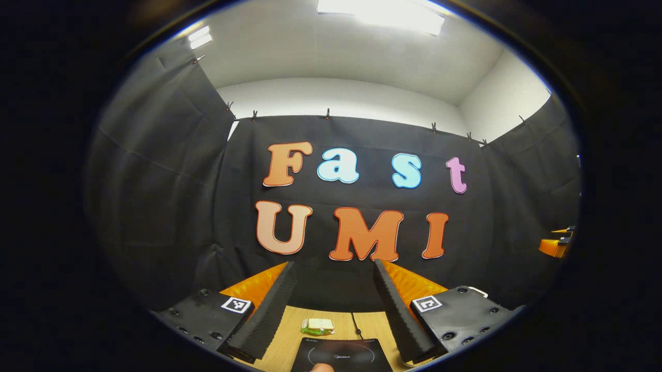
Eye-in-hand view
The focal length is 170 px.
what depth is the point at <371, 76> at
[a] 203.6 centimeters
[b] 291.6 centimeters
a

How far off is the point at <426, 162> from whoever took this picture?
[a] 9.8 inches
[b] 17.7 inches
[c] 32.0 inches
c

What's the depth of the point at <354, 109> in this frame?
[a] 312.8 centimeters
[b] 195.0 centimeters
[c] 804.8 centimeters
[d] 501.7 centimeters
b

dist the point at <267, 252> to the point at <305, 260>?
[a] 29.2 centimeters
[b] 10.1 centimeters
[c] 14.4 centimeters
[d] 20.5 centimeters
d

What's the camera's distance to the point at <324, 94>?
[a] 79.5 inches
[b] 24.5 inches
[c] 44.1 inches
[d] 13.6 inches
a

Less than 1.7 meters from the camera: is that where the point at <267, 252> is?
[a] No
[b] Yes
b

